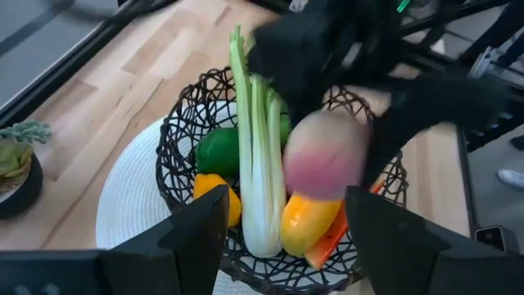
How wide should I open the fingers to get around the pink fruit at (325, 153), in mm? Just the number. 51
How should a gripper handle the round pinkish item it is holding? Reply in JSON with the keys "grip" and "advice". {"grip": "gentle", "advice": "Hold it around its sides with light, even pressure and lower it slowly so it isn't bruised or dropped."}
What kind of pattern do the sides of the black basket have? An open, woven lattice
The green celery stalk at (258, 164) or the pink fruit at (325, 153), which one's closer? pink fruit
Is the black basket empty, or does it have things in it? The basket has several items of produce in it.
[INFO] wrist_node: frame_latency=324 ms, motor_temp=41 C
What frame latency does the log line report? 324 ms
Tell me the distance between the pink fruit at (325, 153) and the green celery stalk at (258, 164). In mm, please. Just the number. 164
